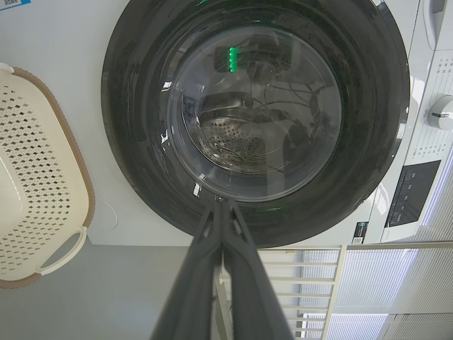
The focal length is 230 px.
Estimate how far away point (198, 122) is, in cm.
40.3
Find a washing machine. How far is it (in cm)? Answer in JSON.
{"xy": [255, 102], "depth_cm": 38.3}
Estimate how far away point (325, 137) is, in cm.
37.6
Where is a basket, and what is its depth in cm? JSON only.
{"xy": [12, 196], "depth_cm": 39.7}
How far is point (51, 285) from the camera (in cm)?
46.4
